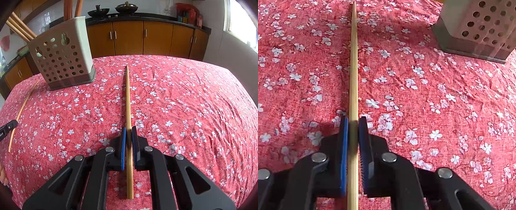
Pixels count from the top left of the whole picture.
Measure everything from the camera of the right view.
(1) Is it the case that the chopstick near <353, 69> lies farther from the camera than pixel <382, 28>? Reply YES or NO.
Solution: NO
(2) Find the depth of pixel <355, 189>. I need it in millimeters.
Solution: About 106 mm
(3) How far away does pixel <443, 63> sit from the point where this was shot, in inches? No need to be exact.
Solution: About 8 in
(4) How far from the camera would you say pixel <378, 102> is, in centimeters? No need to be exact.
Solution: About 15 cm
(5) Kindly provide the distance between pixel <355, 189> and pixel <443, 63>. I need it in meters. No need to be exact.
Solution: About 0.16 m
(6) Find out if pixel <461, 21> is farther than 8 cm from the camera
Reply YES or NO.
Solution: YES
